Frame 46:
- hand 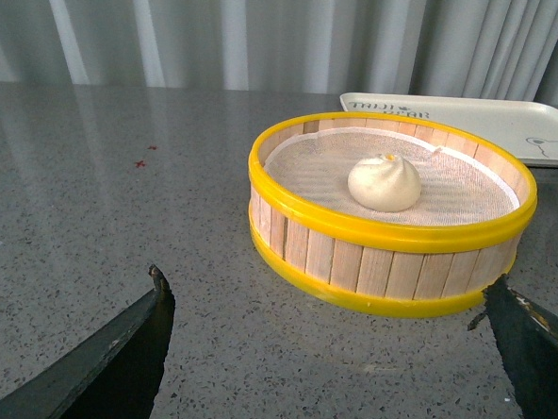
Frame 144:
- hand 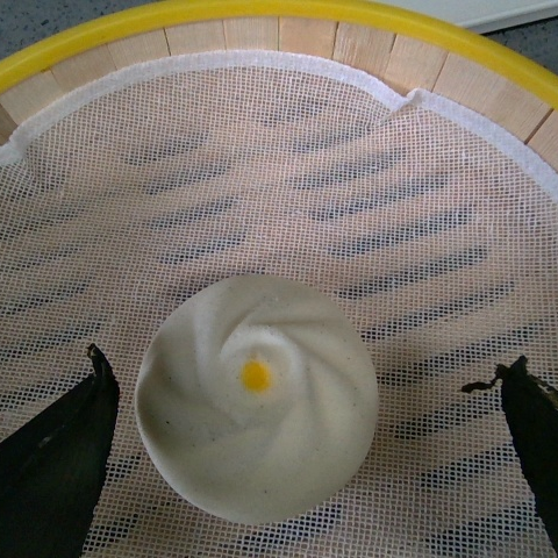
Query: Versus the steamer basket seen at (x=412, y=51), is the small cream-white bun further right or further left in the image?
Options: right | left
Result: left
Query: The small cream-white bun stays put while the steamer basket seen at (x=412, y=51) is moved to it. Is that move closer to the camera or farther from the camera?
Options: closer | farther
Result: closer
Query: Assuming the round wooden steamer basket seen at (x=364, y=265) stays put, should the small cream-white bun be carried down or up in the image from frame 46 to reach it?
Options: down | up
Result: down
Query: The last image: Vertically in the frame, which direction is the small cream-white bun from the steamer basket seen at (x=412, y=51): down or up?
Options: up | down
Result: down
